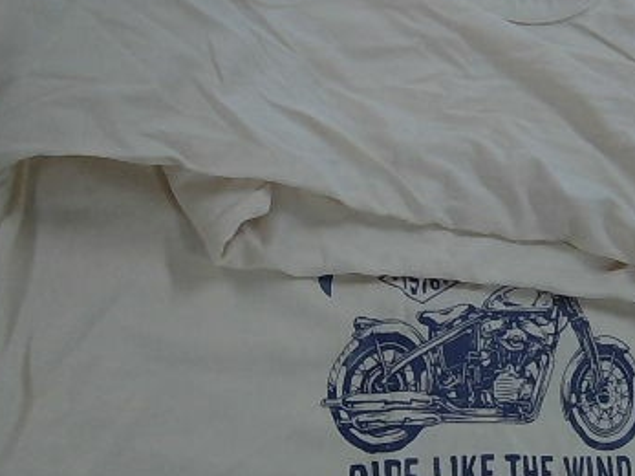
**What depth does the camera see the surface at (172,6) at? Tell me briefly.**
13.6 inches or so.

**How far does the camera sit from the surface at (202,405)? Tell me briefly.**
The camera is 12.6 inches from the surface at (202,405).

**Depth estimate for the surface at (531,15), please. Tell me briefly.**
Roughly 17.3 inches.

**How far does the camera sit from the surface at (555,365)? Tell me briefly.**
About 15.7 inches.

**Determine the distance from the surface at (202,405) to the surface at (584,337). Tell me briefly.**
My estimate is 7.7 inches.

